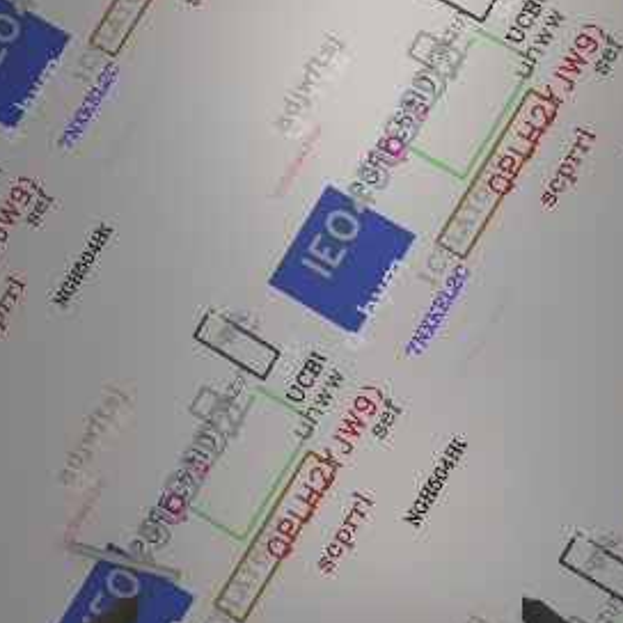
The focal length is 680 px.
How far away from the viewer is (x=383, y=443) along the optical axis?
0.25 meters

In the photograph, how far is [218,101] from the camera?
0.28m

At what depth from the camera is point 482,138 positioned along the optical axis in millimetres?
267

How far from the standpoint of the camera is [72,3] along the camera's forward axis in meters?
0.30

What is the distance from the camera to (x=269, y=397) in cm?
25.8

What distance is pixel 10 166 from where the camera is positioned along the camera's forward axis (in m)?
0.29
